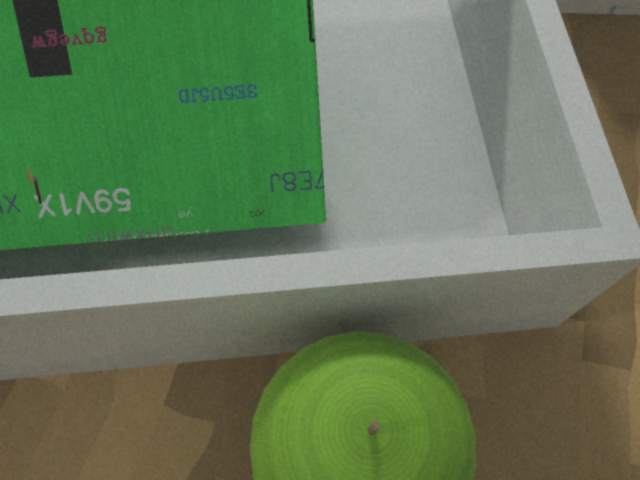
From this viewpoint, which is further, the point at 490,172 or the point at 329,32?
the point at 329,32

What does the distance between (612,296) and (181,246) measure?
0.190 metres

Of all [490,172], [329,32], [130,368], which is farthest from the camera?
[329,32]

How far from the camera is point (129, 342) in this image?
0.677ft

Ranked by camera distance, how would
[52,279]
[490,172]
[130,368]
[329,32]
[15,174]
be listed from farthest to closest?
[329,32] > [490,172] > [130,368] > [15,174] > [52,279]

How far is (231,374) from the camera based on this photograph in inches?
9.36

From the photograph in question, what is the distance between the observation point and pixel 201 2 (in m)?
0.187

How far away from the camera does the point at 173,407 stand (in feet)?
0.761

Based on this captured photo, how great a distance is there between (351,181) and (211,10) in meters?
0.109

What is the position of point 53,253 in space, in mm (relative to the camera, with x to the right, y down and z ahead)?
(-116, 6, 256)

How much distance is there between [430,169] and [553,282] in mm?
99

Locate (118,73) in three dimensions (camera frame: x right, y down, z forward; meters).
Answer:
(-0.066, -0.055, 0.192)

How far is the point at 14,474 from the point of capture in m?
0.221

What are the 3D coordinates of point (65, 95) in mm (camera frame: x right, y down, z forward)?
(-84, -48, 193)

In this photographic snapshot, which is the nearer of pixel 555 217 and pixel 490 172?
pixel 555 217

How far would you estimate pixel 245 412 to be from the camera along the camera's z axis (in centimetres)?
23.2

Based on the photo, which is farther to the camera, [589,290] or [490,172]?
[490,172]

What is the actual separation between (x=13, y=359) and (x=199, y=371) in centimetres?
6.8

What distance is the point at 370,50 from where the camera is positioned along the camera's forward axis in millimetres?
307

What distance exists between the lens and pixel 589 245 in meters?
0.182

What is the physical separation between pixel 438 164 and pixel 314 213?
0.297ft

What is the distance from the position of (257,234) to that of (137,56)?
0.096 metres

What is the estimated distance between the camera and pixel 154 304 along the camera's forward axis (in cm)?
17.4
